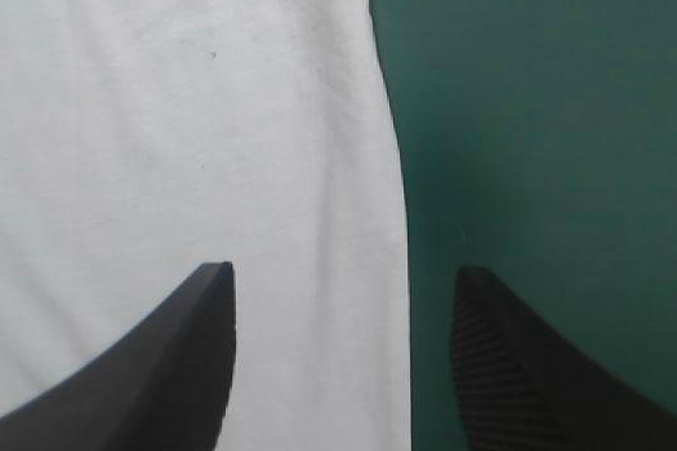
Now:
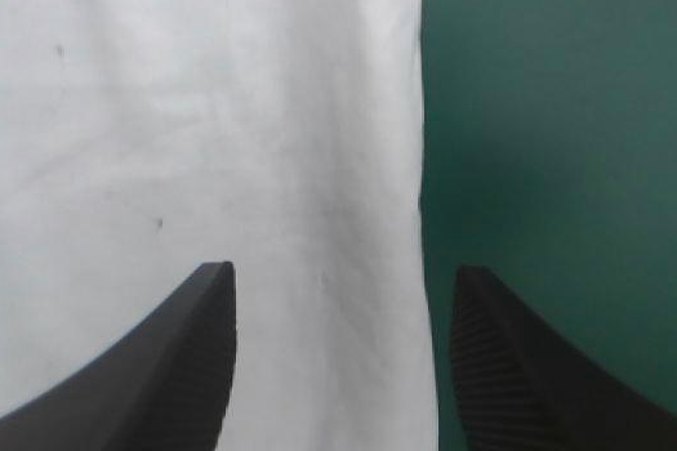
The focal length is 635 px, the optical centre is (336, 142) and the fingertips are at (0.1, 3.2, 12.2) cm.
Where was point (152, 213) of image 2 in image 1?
[209, 49]
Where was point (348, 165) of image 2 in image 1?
out of view
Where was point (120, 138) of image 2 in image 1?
[187, 5]
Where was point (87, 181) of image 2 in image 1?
[168, 35]
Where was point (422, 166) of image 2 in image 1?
out of view
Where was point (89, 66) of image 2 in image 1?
out of view
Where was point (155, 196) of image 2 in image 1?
[210, 38]
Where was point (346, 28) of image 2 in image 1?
out of view
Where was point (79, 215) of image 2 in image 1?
[164, 57]
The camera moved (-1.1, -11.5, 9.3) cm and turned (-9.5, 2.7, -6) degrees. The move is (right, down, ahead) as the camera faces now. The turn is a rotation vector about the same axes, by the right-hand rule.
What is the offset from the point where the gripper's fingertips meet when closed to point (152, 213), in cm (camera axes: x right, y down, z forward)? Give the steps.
Match in image 1: (209, 49)
Lens distortion: small
With the camera's turn undone = (209, 49) rotated by (9.5, -2.7, 6) degrees = (188, -79)
Parallax in y = -79 - 213 = -292 px
Pixels from centre = -79 - 142 = -221 px
Depth = (focal length * move down - pixels from centre * move ahead) / parallax = (635 * (-11.5) - (-221) * 9.3) / (-292) = (-7302.5 - (-2055.3)) / (-292) = -5247.2 / (-292) = 18.0 cm
Right of the camera = (x - centre x) * depth / focal length = (152 - 336) * 18.0 / 635 = -5.2 cm
Down from the camera = (y - centre y) * depth / focal length = (213 - 142) * 18.0 / 635 = 2.0 cm
From the fingertips = (right, down, depth) - fingertips = (-5.2, 2.0, 18.0) - (0.1, 3.2, 12.2) = (-5.3, -1.2, 5.8) cm
Between the fingers? no
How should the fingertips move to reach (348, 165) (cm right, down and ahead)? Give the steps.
Match in image 1: out of view, so can't triangulate
Depth by eye ≈ 17.2 cm
Right of the camera = (x - centre x) * depth / focal length = (348 - 336) * 17.2 / 635 = 0.3 cm
Down from the camera = (y - centre y) * depth / focal length = (165 - 142) * 17.2 / 635 = 0.6 cm
From the fingertips = (right, down, depth) - fingertips = (0.3, 0.6, 17.2) - (0.1, 3.2, 12.2) = (0.2, -2.6, 5.0) cm
Between the fingers? no
